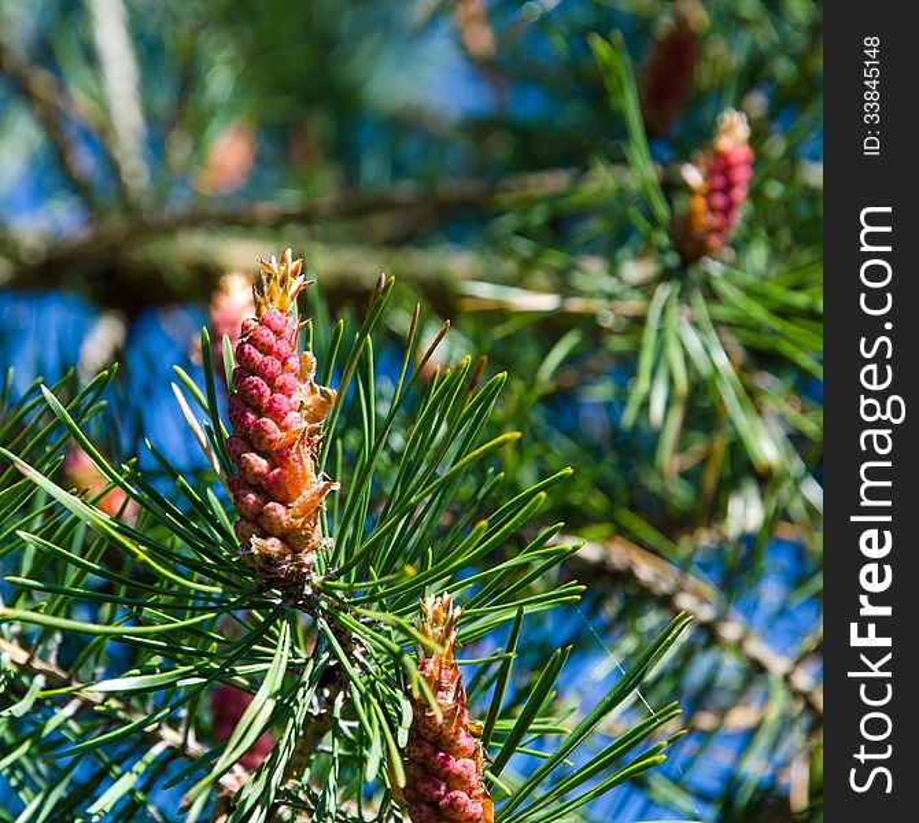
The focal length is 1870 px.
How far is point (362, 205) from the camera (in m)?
0.538
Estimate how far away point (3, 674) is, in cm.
28.7
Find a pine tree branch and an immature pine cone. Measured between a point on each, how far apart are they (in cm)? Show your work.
Pine tree branch: at (696, 604), depth ≈ 39.6 cm
Immature pine cone: at (276, 435), depth ≈ 26.5 cm
Gap across the image ≈ 8.5 cm
Depth gap = 39.6 − 26.5 = 13.1 cm
Total distance = √(gap across the image² + depth gap²) = √(8.5² + 13.1²) = 15.6 cm
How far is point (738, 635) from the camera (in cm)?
39.6
